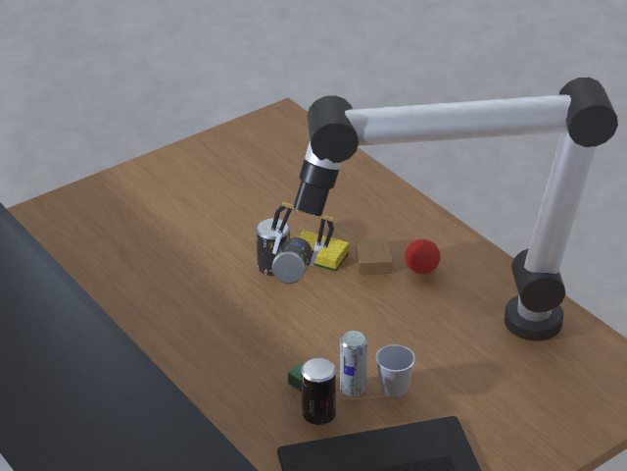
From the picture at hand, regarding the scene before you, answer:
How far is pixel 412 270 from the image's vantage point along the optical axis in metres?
2.949

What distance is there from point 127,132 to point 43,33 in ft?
2.661

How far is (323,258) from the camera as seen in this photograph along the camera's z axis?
296.9cm

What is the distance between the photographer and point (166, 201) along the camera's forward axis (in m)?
3.194

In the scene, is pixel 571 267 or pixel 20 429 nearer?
pixel 20 429

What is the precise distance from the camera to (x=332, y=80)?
487.9 cm

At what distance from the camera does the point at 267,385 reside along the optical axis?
2.692 meters

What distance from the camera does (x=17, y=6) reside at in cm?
536.0

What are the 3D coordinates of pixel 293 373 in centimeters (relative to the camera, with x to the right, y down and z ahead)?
(-4.0, 27.3, 267.3)

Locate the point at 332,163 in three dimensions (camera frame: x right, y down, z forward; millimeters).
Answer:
(37, -139, 2599)

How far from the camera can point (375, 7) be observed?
17.473 ft

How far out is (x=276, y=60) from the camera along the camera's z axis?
5001 millimetres

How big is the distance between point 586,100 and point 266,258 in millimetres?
815

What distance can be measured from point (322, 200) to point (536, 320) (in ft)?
1.732

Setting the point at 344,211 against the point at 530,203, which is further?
the point at 530,203

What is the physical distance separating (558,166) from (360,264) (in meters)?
0.559

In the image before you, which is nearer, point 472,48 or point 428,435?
point 428,435
